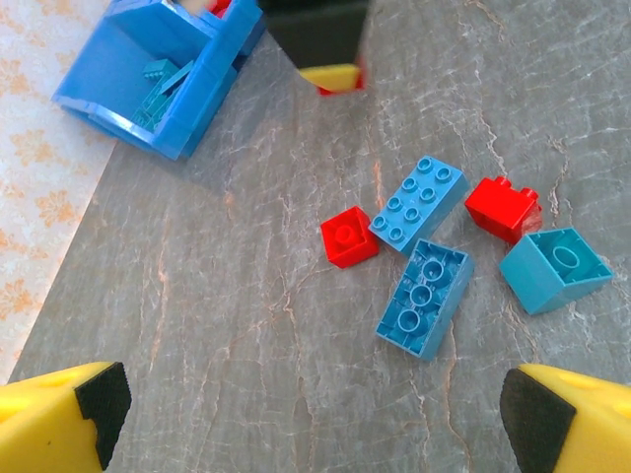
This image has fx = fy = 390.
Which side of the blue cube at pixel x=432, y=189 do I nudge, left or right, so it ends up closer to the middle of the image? Right
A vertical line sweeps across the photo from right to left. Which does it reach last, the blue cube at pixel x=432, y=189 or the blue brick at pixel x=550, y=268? The blue cube
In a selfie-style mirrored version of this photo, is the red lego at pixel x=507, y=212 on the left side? Yes
